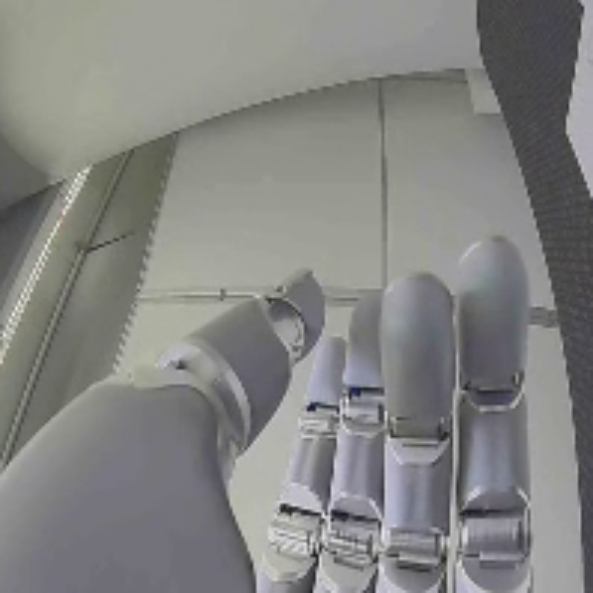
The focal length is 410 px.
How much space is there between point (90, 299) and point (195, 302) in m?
0.736

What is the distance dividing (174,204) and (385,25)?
99.8 cm

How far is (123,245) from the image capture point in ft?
6.309

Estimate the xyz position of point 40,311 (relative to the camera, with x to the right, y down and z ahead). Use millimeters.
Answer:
(-1233, -4, 1733)

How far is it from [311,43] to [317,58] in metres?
0.055

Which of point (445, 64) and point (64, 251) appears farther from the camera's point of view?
point (64, 251)

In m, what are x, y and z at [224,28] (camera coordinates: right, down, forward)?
(-0.218, -0.769, 1.363)

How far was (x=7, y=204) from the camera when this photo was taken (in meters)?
1.664

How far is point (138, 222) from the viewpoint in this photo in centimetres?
195.6

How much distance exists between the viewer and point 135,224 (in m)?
1.961

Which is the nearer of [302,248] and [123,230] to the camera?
[302,248]

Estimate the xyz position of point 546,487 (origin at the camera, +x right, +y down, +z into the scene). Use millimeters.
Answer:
(682, 351, 929)

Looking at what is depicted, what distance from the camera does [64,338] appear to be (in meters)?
1.722

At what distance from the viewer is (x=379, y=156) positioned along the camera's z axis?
5.124ft

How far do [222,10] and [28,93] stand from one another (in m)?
0.783

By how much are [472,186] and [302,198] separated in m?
0.610

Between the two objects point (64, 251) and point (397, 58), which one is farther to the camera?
point (64, 251)

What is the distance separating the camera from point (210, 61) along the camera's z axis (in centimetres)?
143.9

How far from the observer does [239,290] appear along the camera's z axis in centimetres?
136.2

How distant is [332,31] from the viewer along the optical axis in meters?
1.400

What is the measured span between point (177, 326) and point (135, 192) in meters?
1.063
